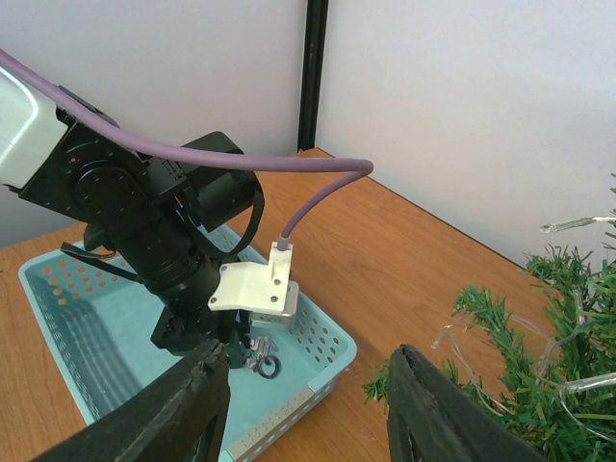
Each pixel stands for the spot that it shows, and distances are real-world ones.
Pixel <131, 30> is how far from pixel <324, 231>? Around 415 mm, point to point.
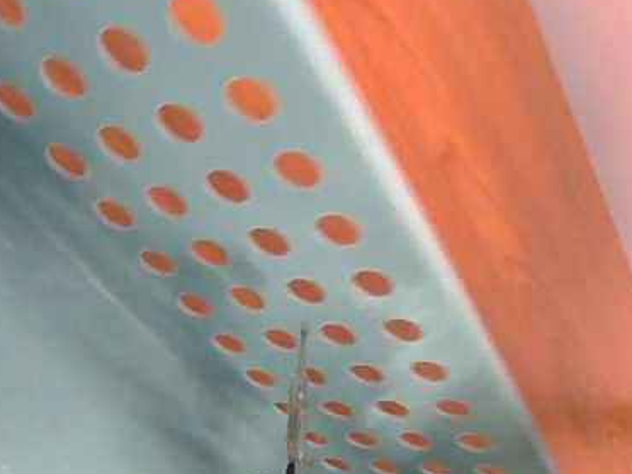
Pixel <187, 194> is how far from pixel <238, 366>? Around 59 mm, point to point.
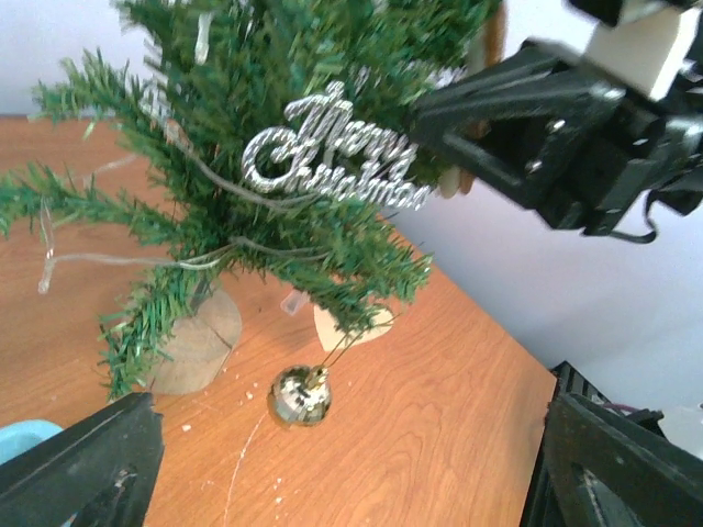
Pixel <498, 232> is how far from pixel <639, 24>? Around 606 mm, point to point.
